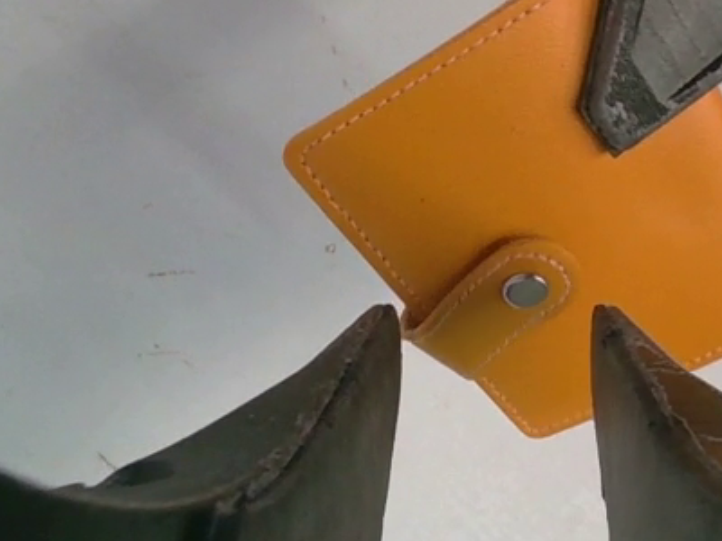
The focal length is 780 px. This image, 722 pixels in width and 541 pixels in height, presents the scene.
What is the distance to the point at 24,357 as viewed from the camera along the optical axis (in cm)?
28.6

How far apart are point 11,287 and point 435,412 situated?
154 mm

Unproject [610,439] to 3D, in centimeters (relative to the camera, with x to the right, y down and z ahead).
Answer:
(3.7, 2.5, 11.2)

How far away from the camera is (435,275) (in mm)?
165

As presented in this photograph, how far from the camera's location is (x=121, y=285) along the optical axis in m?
0.294

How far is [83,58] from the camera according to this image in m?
0.313

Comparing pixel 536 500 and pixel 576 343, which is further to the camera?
pixel 536 500

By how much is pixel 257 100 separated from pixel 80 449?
14.2 cm

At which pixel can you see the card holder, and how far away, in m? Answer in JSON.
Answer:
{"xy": [455, 174], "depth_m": 0.152}

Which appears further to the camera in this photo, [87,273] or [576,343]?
[87,273]

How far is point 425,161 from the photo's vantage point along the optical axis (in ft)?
0.495

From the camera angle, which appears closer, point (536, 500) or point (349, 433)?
point (349, 433)

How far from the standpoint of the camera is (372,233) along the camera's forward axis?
0.526 ft

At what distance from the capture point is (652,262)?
0.531 feet

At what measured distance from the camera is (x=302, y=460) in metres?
0.081

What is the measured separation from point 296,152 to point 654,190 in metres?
0.073

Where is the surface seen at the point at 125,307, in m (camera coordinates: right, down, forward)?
(-0.081, 0.012, 0.293)

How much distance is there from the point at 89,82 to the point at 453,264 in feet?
0.665
